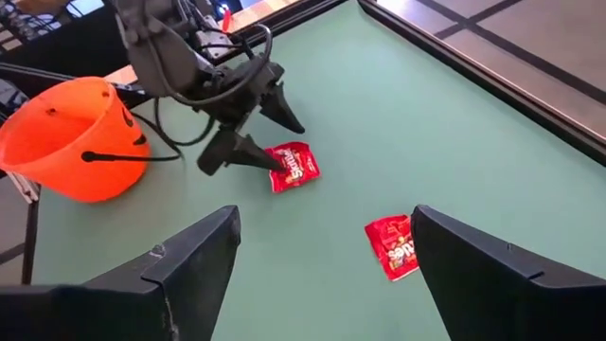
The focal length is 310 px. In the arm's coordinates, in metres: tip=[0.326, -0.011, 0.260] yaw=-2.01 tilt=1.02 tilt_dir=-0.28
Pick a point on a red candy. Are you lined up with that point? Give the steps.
Red candy: pixel (291, 152)
Where the gripper would land, going straight down: (375, 338)
Error right in the image ≈ -0.089 m
Error up in the image ≈ 0.248 m
Image right, in the arm's axes = (cos(yaw), sin(yaw)) = (cos(-2.01), sin(-2.01)) = (-0.425, -0.905)
Image up, in the arm's axes = (-sin(yaw), cos(yaw)) = (0.905, -0.425)
Move = error right * image right + error up * image up = -0.089 * (-0.425, -0.905) + 0.248 * (0.905, -0.425) = (0.262, -0.025) m
New position = tip + move = (0.326, -0.011) + (0.262, -0.025) = (0.588, -0.036) m
Length of the move = sqrt(0.262^2 + (-0.025)^2) = 0.263 m
Lined up (within 0.02 m)? 0.263 >= 0.02, so no
